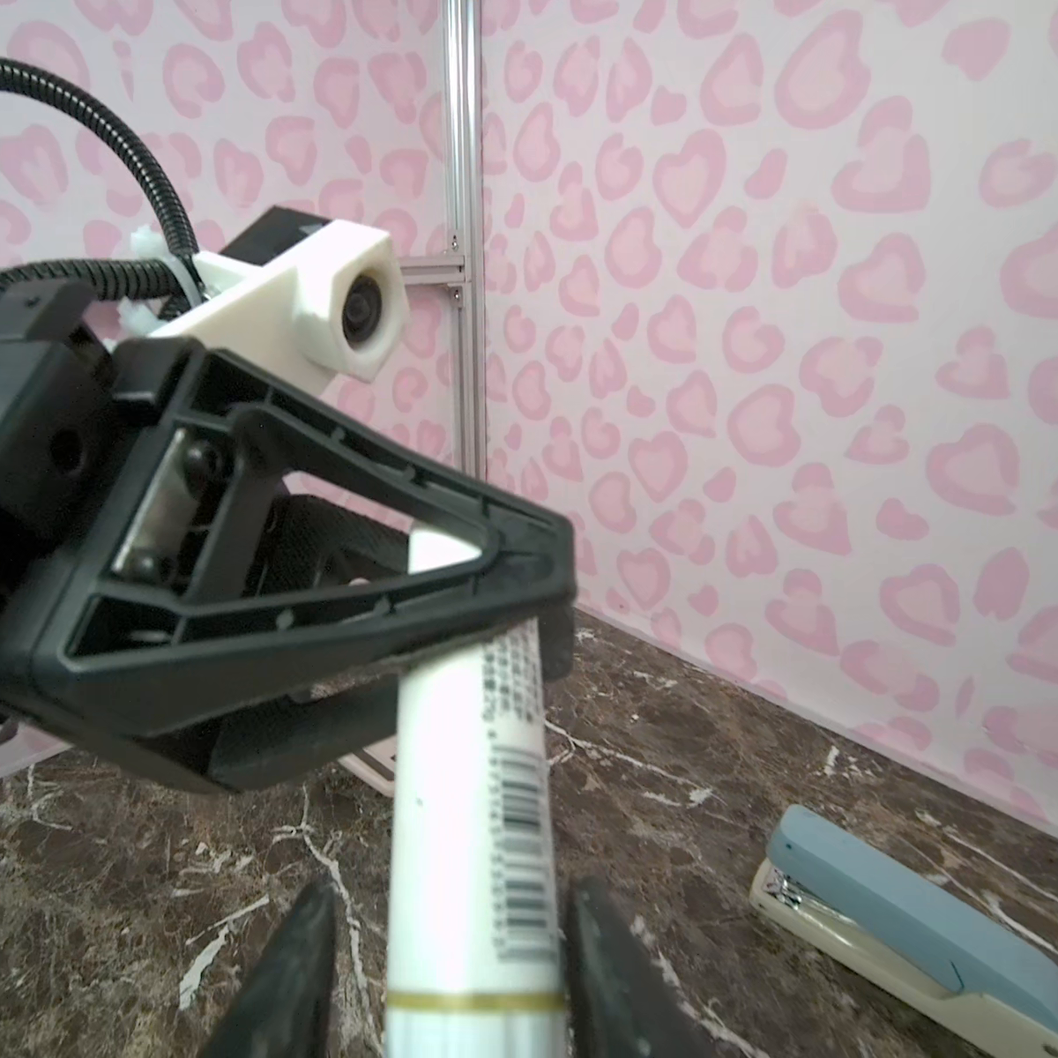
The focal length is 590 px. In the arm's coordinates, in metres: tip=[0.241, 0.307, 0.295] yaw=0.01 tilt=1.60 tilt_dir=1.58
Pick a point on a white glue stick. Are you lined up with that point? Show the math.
White glue stick: pixel (471, 920)
Spot straight below the gripper: (439, 869)
Offset right in the image ≈ 0.005 m
Offset up in the image ≈ -0.013 m
Image right, in the arm's axes = (cos(yaw), sin(yaw)) = (cos(0.01), sin(0.01)) = (1.000, 0.010)
Image up, in the arm's axes = (-sin(yaw), cos(yaw)) = (-0.010, 1.000)
Move = offset right × image right + offset up × image up = 0.005 × (1.000, 0.010) + (-0.013) × (-0.010, 1.000) = (0.005, -0.013) m
Goal = tip + move = (0.241, 0.307) + (0.005, -0.013) = (0.246, 0.294) m
Length of the move = √(0.005² + (-0.013)²) = 0.014 m
Lined up (within 0.02 m)? 0.014 < 0.02, so yes
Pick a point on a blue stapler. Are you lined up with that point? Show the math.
Blue stapler: pixel (835, 890)
Spot straight below the gripper: (439, 869)
Offset right in the image ≈ 0.223 m
Offset up in the image ≈ 0.172 m (measured in the arm's xy plane; from this camera angle, the point appears below the landing spot)
Image right, in the arm's axes = (cos(yaw), sin(yaw)) = (cos(0.01), sin(0.01)) = (1.000, 0.010)
Image up, in the arm's axes = (-sin(yaw), cos(yaw)) = (-0.010, 1.000)
Move = offset right × image right + offset up × image up = 0.223 × (1.000, 0.010) + 0.172 × (-0.010, 1.000) = (0.221, 0.174) m
Goal = tip + move = (0.241, 0.307) + (0.221, 0.174) = (0.462, 0.481) m
Length of the move = √(0.221² + 0.174²) = 0.281 m
Lined up (within 0.02 m)? 0.281 ≥ 0.02, so no
